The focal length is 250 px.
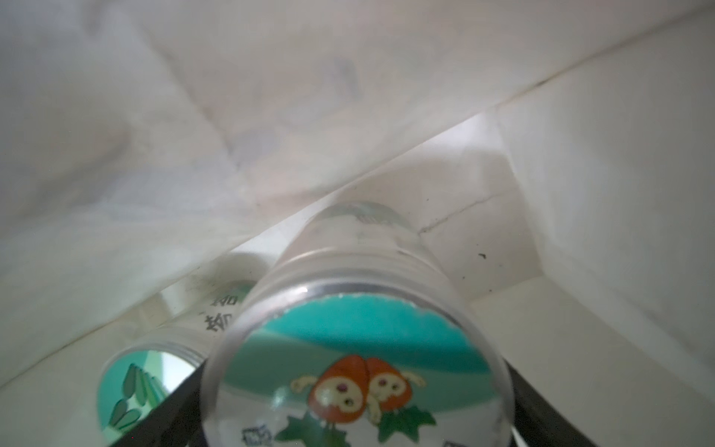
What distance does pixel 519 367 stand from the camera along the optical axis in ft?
0.511

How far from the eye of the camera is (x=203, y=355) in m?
0.129

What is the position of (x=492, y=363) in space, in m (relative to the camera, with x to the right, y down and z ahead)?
(0.034, 0.033, 0.062)

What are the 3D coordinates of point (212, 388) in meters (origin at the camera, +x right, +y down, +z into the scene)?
(-0.037, 0.040, 0.065)

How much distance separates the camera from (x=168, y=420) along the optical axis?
6.2cm

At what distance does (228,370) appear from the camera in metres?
0.063

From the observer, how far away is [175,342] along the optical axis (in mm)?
130

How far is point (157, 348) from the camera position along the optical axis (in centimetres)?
12.8

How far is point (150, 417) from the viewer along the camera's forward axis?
6.3 cm

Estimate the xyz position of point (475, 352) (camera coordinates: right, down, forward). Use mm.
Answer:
(29, 29, 60)

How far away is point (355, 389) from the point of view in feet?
0.195

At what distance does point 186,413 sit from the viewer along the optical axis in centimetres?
6.8
